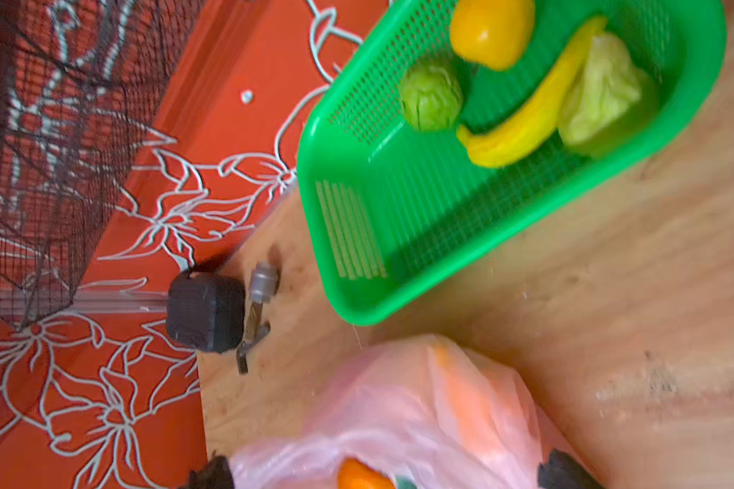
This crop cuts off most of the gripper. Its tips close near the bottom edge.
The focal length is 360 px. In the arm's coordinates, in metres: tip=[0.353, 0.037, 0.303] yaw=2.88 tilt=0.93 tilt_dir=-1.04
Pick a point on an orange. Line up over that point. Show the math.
Orange: at (494, 14)
Going straight down, the gripper lands at: (621, 365)
Offset right in the image ≈ -0.061 m
Offset up in the image ≈ 0.289 m
Image right, in the arm's axes = (cos(yaw), sin(yaw)) = (cos(2.88), sin(2.88)) = (-0.966, 0.259)
Image up, in the arm's axes = (-sin(yaw), cos(yaw)) = (-0.259, -0.966)
Move = offset right · image right + offset up · image up = -0.061 · (-0.966, 0.259) + 0.289 · (-0.259, -0.966) = (-0.016, -0.295) m
Target = tip + move = (0.353, 0.037) + (-0.016, -0.295) = (0.337, -0.258) m
Length of the move = √((-0.016)² + (-0.295)²) = 0.295 m
Lined up before the move (within 0.02 m)? 0.295 ≥ 0.02, so no
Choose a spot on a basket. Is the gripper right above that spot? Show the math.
Basket: at (408, 211)
Going straight down, the gripper lands at: (621, 365)
Offset right in the image ≈ -0.219 m
Offset up in the image ≈ 0.165 m
Image right, in the arm's axes = (cos(yaw), sin(yaw)) = (cos(2.88), sin(2.88)) = (-0.966, 0.259)
Image up, in the arm's axes = (-sin(yaw), cos(yaw)) = (-0.259, -0.966)
Move = offset right · image right + offset up · image up = -0.219 · (-0.966, 0.259) + 0.165 · (-0.259, -0.966) = (0.169, -0.216) m
Target = tip + move = (0.353, 0.037) + (0.169, -0.216) = (0.522, -0.179) m
Length of the move = √(0.169² + (-0.216)²) = 0.274 m
Lined up (within 0.02 m)? 0.274 ≥ 0.02, so no
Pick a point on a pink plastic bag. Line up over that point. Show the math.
Pink plastic bag: at (422, 407)
Going straight down, the gripper lands at: (621, 365)
Offset right in the image ≈ -0.092 m
Offset up in the image ≈ -0.019 m
Image right, in the arm's axes = (cos(yaw), sin(yaw)) = (cos(2.88), sin(2.88)) = (-0.966, 0.259)
Image up, in the arm's axes = (-sin(yaw), cos(yaw)) = (-0.259, -0.966)
Move = offset right · image right + offset up · image up = -0.092 · (-0.966, 0.259) + (-0.019) · (-0.259, -0.966) = (0.094, -0.005) m
Target = tip + move = (0.353, 0.037) + (0.094, -0.005) = (0.447, 0.032) m
Length of the move = √(0.094² + (-0.005)²) = 0.094 m
Lined up before the move (within 0.02 m)? 0.094 ≥ 0.02, so no
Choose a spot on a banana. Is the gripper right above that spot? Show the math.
Banana: at (497, 148)
Going straight down, the gripper lands at: (621, 365)
Offset right in the image ≈ -0.082 m
Offset up in the image ≈ 0.191 m
Image right, in the arm's axes = (cos(yaw), sin(yaw)) = (cos(2.88), sin(2.88)) = (-0.966, 0.259)
Image up, in the arm's axes = (-sin(yaw), cos(yaw)) = (-0.259, -0.966)
Move = offset right · image right + offset up · image up = -0.082 · (-0.966, 0.259) + 0.191 · (-0.259, -0.966) = (0.030, -0.206) m
Target = tip + move = (0.353, 0.037) + (0.030, -0.206) = (0.383, -0.169) m
Length of the move = √(0.030² + (-0.206)²) = 0.208 m
Lined up (within 0.02 m)? 0.208 ≥ 0.02, so no
